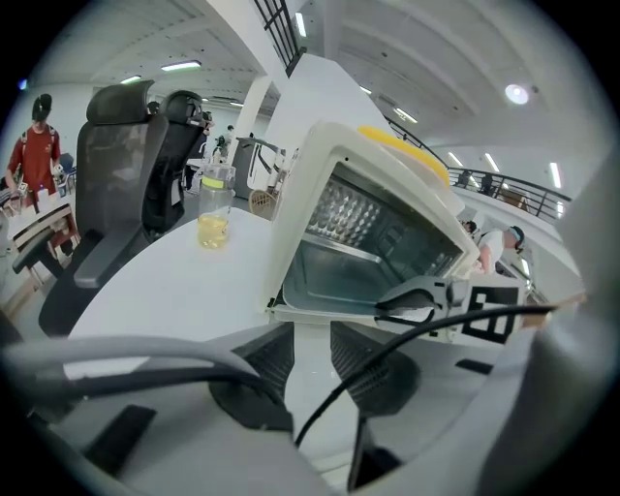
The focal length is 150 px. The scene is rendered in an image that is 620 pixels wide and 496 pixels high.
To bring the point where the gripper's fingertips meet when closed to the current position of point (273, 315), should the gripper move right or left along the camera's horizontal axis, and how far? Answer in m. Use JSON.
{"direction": "left", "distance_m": 0.066}

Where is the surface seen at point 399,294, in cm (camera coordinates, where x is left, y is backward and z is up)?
(-13.5, -19.7, -7.1)

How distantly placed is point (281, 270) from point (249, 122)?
333.9cm

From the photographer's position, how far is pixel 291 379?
0.149m

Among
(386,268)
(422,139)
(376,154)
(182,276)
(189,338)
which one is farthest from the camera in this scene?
(422,139)

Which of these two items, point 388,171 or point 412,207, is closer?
point 388,171

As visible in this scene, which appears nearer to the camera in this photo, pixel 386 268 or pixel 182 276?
pixel 182 276

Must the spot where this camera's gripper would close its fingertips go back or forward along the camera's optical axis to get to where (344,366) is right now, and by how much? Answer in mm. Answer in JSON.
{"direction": "back", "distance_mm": 31}

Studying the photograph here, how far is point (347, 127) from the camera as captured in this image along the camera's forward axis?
0.285ft

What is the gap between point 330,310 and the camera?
18.1 cm

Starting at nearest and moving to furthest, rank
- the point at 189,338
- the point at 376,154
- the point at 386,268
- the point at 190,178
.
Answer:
the point at 376,154 < the point at 189,338 < the point at 386,268 < the point at 190,178

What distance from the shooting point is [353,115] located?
2.511 meters

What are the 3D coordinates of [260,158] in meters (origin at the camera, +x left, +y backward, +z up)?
(0.883, -2.184, 1.540)

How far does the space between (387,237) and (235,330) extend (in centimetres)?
44.6

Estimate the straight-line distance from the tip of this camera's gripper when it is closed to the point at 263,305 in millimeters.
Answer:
117

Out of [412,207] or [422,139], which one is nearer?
[412,207]

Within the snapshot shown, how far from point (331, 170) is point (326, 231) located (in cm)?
31.0

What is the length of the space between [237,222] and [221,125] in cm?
467.4

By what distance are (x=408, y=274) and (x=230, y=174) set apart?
44.7cm

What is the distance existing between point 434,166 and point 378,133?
0.091 metres

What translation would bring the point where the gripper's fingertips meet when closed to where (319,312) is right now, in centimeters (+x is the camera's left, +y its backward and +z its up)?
(-0.2, -7.1, -3.1)

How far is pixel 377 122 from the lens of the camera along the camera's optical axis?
2.535 meters

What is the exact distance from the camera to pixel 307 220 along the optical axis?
0.133 meters

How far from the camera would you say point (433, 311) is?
150 mm

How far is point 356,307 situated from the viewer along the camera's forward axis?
8.28 inches

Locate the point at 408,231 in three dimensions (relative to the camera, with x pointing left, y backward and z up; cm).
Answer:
(-26.5, -35.5, 4.7)

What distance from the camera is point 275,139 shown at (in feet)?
9.455
